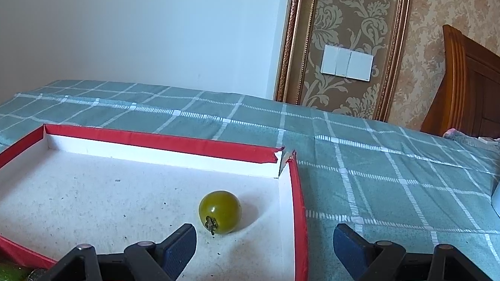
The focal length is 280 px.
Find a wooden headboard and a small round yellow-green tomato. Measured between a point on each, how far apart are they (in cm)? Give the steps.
Wooden headboard: at (483, 97), depth: about 89.2 cm
Small round yellow-green tomato: at (219, 207), depth: about 20.9 cm
Difference in the image plane: about 99.6 cm
Depth difference = 89.2 - 20.9 = 68.3 cm
Total distance = sqrt(difference in the image plane^2 + depth difference^2) = sqrt(99.6^2 + 68.3^2) = 120.8 cm
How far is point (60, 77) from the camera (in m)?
0.745
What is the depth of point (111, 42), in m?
0.735
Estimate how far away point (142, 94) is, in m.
0.539
